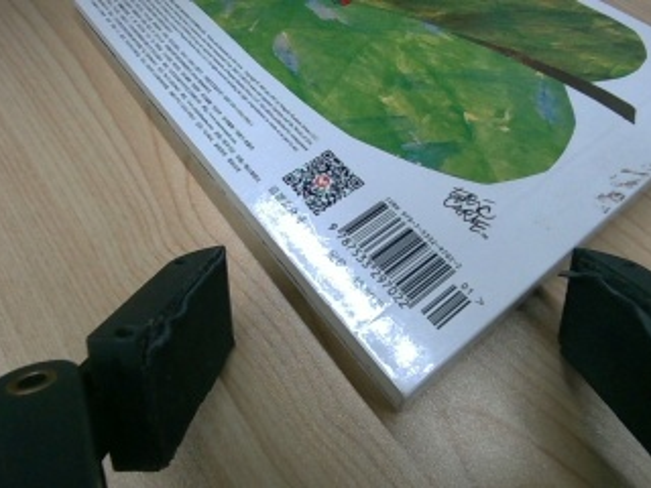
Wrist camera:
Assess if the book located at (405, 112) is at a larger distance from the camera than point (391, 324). Yes.
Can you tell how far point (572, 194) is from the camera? 4 in.
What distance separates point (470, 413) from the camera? 4 in.
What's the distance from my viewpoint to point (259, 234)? 4 in.
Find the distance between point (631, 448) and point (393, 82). 4 in.
